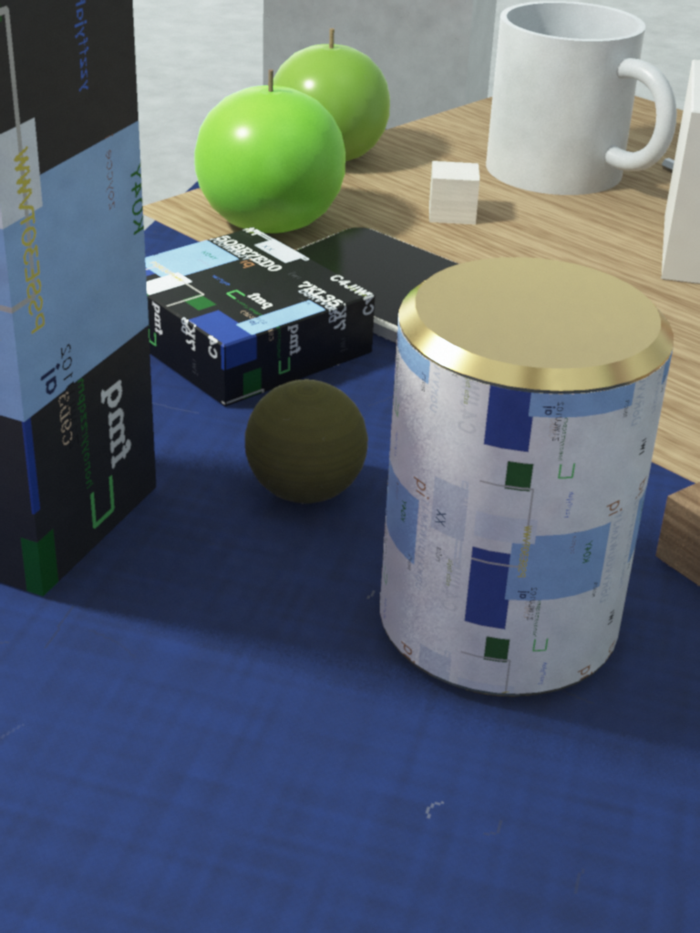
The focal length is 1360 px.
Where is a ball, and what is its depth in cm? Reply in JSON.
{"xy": [305, 441], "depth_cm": 44.9}
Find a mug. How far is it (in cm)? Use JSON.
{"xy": [571, 98], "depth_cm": 69.8}
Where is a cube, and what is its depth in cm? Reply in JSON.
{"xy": [454, 192], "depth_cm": 68.0}
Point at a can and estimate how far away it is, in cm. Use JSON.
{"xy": [518, 470], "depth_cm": 35.0}
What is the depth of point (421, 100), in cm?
264.0
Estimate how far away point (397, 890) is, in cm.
33.8
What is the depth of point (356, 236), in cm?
65.0
